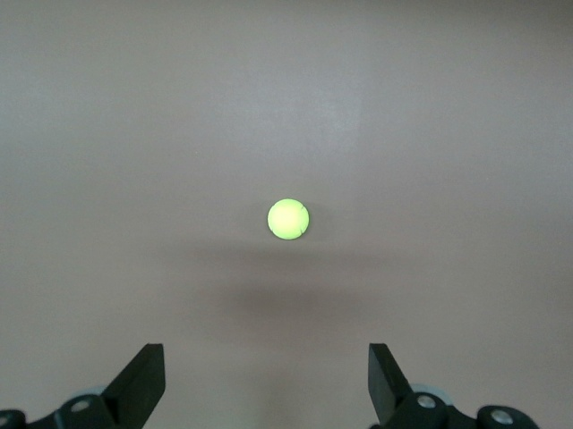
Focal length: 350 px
Who is nearer to the camera, pixel [471, 20] or pixel [64, 337]? Reply in plain English.
Of pixel [471, 20] and pixel [64, 337], the shallower in depth is pixel [471, 20].

From the camera, how far is pixel [409, 134]? I need it in inches. Reply in plain English.
Pixel [409, 134] appears at a camera distance of 22.4 inches.

Along the viewing direction, how far away is pixel [506, 14]? I need it in inches. Reply in plain English.
Pixel [506, 14] lies at roughly 21.2 inches from the camera.

Estimate, in the real 3D scene, the distance from pixel [64, 337] to pixel [506, 14]. I need it in inches. Reply in plain English.
Measured point to point, pixel [64, 337] and pixel [506, 14] are 36.9 inches apart.

What's the distance to pixel [477, 251] from the camera position? I need it in inches. Reply in plain English.
The depth of pixel [477, 251] is 23.3 inches.

I need to know: is pixel [551, 154] over 10 inches from the camera? Reply YES or NO.
YES

From the camera, how far is pixel [550, 295]? I need it in inches. Reply in plain English.
Pixel [550, 295] appears at a camera distance of 23.5 inches.

